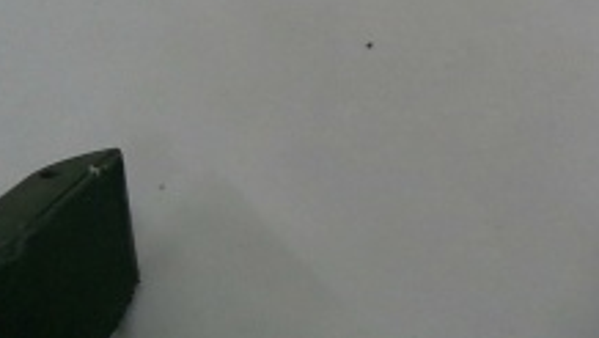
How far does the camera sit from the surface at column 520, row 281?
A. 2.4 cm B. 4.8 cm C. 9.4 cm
C
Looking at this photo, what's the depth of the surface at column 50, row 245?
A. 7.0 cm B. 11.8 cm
A
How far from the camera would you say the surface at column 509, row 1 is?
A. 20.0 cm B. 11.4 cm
B
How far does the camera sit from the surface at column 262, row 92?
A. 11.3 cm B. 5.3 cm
A
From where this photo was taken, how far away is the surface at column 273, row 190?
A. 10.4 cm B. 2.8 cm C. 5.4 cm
A
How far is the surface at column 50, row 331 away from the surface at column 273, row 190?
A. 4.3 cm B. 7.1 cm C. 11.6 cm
A
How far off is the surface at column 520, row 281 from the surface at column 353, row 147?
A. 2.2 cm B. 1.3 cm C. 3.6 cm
C
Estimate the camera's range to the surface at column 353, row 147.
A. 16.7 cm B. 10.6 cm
B
